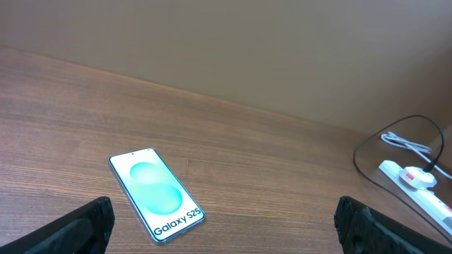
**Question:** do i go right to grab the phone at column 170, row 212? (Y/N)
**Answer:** N.

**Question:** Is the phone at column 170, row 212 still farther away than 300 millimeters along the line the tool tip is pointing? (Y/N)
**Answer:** N.

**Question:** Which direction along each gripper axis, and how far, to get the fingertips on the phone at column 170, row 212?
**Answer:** 67 millimeters left, 142 millimeters down, 133 millimeters forward.

